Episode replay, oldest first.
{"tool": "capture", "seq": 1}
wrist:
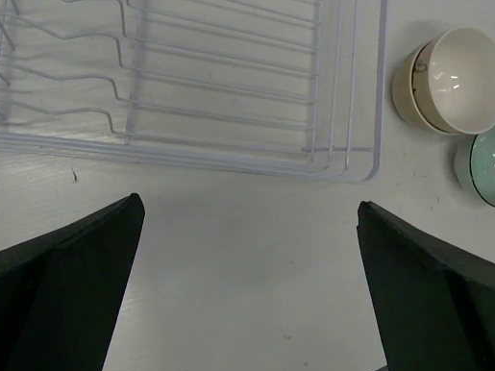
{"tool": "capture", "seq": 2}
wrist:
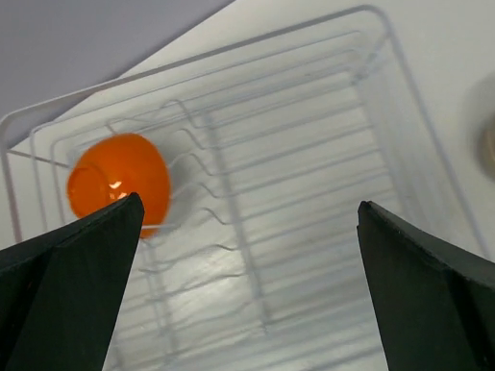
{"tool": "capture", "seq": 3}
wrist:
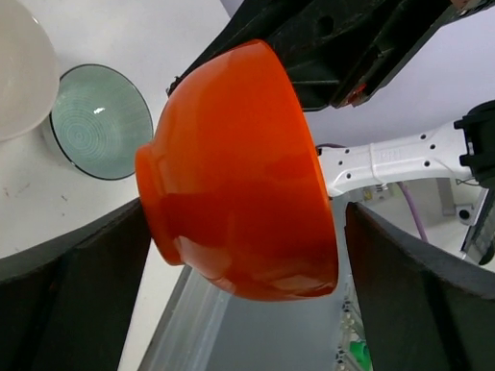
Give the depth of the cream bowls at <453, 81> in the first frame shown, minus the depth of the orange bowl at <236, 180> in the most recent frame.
351 mm
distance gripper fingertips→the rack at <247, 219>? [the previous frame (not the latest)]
about 301 mm
